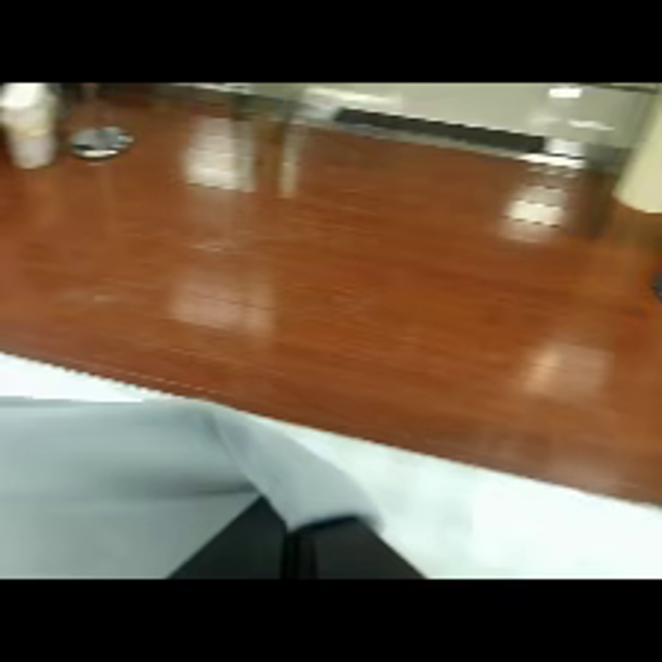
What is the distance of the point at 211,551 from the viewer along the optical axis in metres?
0.143

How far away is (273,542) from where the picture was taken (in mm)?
150
